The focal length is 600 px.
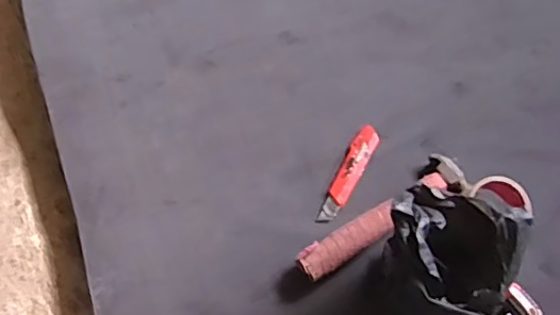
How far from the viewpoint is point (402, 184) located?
81.6 centimetres

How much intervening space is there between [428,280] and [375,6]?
1.680 ft

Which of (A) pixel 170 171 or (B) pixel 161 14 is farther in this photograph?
(B) pixel 161 14

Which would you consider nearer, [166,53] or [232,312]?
[232,312]

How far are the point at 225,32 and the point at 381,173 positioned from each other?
13.12 inches

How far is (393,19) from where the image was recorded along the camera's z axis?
3.086 ft

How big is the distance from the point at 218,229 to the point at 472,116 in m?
0.394

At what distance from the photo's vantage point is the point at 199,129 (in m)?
0.866

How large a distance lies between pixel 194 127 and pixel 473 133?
0.395m

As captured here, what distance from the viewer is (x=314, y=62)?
930 mm

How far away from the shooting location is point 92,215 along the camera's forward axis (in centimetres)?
80.2

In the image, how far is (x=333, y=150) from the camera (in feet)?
2.813

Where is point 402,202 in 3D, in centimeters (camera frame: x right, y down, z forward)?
(12.6, 4.8, 60.7)

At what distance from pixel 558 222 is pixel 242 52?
1.676ft

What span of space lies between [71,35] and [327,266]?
1.735ft

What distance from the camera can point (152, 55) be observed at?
93.1cm

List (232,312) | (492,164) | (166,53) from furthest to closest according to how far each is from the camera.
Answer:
(166,53) > (492,164) > (232,312)

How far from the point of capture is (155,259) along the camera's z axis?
769 millimetres

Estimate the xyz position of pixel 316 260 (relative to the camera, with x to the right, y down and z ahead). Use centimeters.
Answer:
(4.7, 13.0, 73.9)

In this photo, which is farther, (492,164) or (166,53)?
(166,53)

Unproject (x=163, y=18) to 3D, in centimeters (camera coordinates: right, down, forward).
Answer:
(-17.9, -21.0, 96.8)

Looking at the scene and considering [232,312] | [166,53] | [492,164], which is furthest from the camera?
[166,53]

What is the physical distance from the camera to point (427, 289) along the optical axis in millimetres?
585
